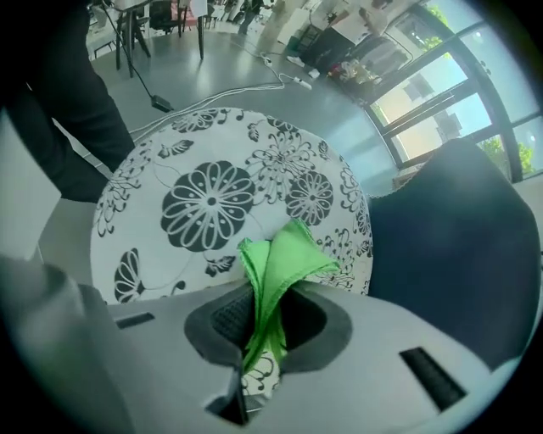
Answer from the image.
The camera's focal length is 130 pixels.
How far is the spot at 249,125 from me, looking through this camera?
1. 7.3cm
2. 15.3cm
2
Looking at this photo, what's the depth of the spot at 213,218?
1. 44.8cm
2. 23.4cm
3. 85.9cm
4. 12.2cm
4
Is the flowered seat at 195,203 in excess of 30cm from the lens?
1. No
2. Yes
1
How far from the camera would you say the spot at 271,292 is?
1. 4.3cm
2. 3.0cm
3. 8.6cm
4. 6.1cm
3
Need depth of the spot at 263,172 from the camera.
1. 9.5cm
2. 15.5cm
2
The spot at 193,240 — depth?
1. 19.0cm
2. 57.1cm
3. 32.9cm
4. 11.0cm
4
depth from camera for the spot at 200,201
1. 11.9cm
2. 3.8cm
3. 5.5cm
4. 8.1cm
1
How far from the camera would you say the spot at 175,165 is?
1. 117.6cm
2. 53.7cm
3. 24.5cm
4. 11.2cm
4
